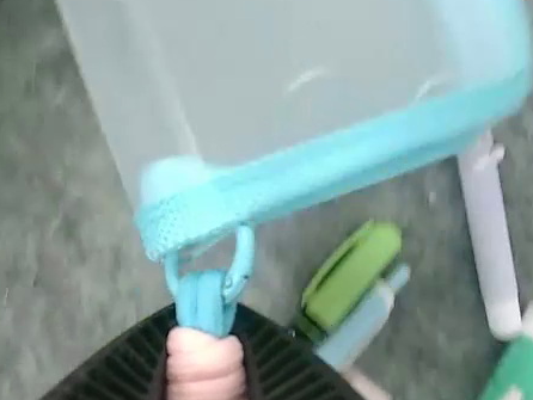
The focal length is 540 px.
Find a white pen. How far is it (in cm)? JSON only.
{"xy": [486, 244], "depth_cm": 19.4}
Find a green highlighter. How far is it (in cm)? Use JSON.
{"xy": [349, 268], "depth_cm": 18.6}
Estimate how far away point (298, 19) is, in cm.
16.8
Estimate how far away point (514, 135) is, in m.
0.197
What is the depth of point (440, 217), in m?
0.197
